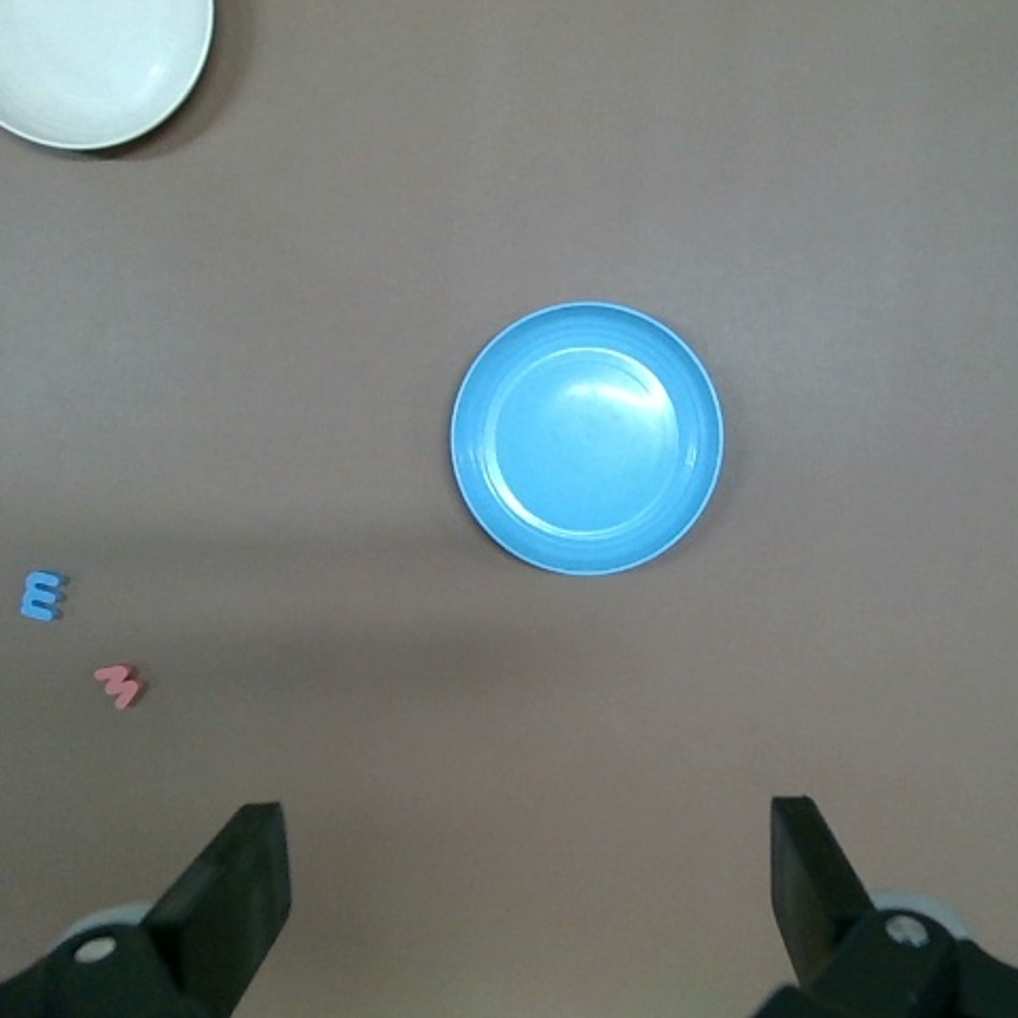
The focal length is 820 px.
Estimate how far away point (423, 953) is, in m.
0.664
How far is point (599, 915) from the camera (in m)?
0.661
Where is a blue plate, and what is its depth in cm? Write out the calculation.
Pixel: (588, 418)
Edges: (452, 439), (722, 439)
Size in the image = 722 - 452 = 270 px
Actual size: about 19.6 cm
Distance from the camera = focal length * actual size / size in the image = 820 * 19.6 / 270 = 59.5 cm
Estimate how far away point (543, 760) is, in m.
0.646
